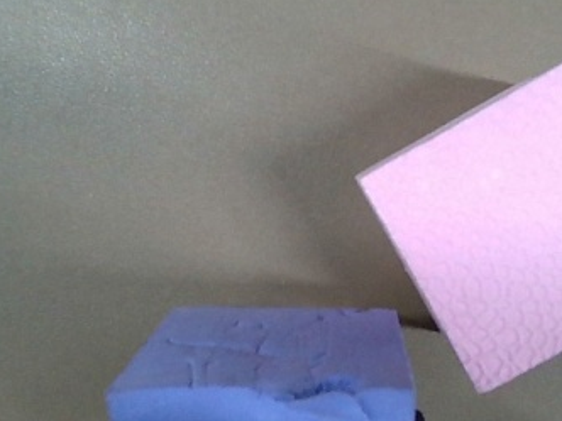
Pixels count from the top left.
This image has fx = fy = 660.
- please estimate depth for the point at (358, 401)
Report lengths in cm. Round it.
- 13cm.
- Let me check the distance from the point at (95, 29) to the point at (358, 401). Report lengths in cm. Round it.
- 15cm.
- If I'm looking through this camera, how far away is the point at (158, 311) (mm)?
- 221mm.
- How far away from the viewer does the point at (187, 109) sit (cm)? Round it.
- 22cm.
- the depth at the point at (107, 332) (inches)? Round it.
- 9in.
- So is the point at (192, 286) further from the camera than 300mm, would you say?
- No.
